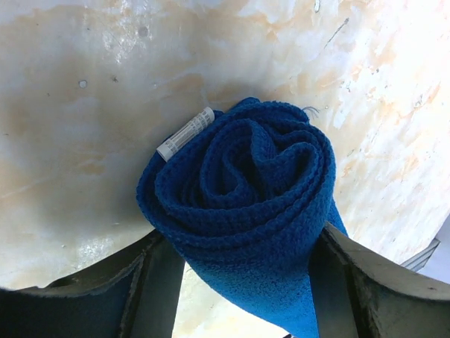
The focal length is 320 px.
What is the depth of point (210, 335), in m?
0.232
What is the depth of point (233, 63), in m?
0.126
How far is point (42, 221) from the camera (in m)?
0.108
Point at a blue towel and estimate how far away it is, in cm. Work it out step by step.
Pixel: (237, 201)
Edges: (203, 279), (334, 158)
Size in the image = sqrt((334 - 203)^2 + (279 - 158)^2) = 178 px
Physical size ≈ 6.5 cm
Depth = focal length * physical size / size in the image = 320 * 6.5 / 178 = 11.7 cm
